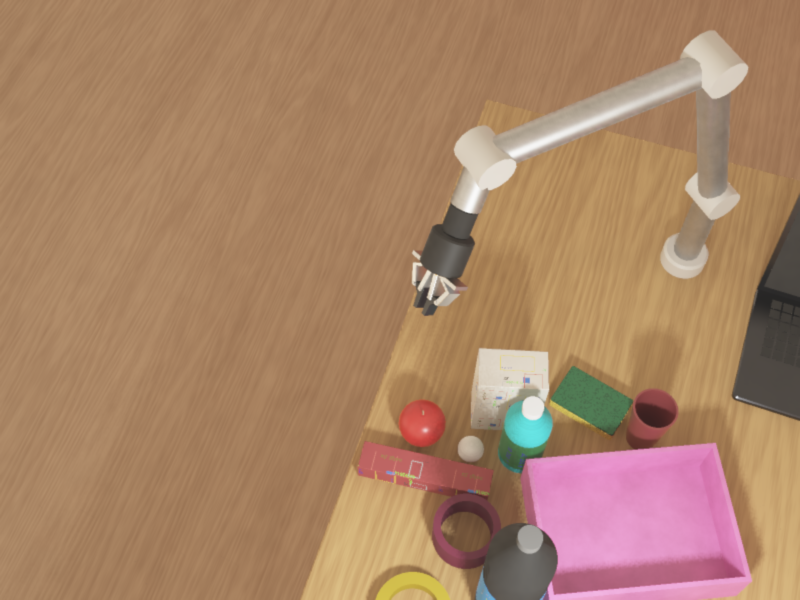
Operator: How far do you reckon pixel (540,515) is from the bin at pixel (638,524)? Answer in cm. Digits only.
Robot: 15
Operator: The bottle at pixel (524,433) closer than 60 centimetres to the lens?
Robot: Nope.
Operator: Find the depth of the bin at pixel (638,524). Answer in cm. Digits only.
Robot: 161
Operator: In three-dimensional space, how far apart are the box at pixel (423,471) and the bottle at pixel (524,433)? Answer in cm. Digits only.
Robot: 17
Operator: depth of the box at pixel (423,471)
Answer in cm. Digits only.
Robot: 161
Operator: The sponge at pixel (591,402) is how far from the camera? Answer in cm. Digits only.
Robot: 169
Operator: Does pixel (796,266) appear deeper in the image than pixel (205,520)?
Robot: Nope.
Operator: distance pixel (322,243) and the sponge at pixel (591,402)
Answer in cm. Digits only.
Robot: 131
